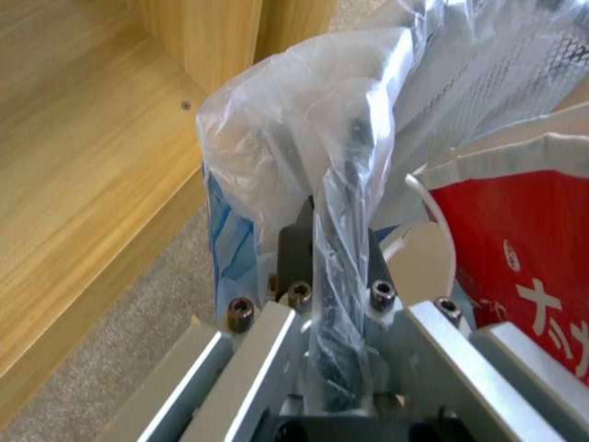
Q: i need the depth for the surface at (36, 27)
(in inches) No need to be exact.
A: 15 in
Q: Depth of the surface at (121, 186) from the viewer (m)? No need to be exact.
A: 0.35 m
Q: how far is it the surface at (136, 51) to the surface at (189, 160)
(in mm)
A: 152 mm
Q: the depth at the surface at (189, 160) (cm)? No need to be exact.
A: 39 cm
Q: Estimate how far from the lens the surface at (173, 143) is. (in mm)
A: 393 mm
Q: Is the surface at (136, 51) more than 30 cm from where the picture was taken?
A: yes
